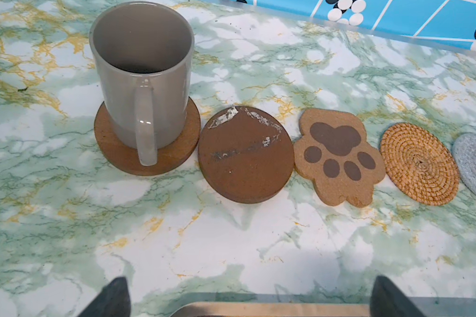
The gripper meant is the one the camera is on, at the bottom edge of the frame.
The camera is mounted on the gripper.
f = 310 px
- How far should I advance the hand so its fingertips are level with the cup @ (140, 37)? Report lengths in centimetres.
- 22.9 centimetres from the fingertips.
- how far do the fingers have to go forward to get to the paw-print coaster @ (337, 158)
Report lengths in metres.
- About 0.252 metres along the axis.
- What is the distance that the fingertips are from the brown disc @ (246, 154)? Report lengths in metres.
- Looks like 0.254 metres.
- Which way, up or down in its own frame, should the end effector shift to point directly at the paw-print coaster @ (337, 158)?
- You'd move down.
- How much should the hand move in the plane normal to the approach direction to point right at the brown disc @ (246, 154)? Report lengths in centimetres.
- Move 0.1 centimetres right and 10.7 centimetres down.
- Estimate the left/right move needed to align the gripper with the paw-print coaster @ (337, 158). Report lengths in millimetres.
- 110 millimetres right, roughly.
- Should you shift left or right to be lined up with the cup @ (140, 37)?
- The cup @ (140, 37)? left.
